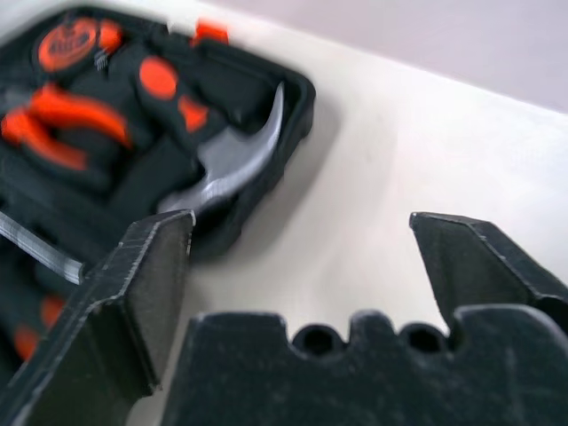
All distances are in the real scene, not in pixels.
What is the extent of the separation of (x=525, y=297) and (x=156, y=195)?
0.555ft

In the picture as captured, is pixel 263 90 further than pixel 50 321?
Yes

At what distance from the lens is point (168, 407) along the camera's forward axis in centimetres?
4.2

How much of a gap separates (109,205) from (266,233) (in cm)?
8.7

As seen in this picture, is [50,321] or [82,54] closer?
[50,321]

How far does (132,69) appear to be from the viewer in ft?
0.764

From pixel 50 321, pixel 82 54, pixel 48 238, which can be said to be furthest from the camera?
pixel 82 54

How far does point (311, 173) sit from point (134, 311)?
0.491 ft

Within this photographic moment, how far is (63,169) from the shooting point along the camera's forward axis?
7.88 inches

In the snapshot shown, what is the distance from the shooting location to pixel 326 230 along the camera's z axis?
18.3 cm

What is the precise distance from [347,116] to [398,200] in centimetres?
6.2

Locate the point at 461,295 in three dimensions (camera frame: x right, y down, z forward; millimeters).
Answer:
(41, 20, 80)

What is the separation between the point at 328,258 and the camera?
17.6 centimetres

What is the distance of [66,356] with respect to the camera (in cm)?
5.2

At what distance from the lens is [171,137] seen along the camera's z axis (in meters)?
0.204

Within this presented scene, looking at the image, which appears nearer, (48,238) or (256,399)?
(256,399)

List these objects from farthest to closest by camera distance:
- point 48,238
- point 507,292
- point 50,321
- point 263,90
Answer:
point 263,90
point 48,238
point 50,321
point 507,292

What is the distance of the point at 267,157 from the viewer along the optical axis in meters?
0.189

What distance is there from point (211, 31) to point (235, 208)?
150mm

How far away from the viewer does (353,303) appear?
0.164 m

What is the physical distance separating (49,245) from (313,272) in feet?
0.449

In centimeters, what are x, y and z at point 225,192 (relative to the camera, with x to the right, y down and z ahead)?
(-2.8, -0.9, 18.2)

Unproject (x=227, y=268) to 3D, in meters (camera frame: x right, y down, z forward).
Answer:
(-0.027, 0.029, 0.179)
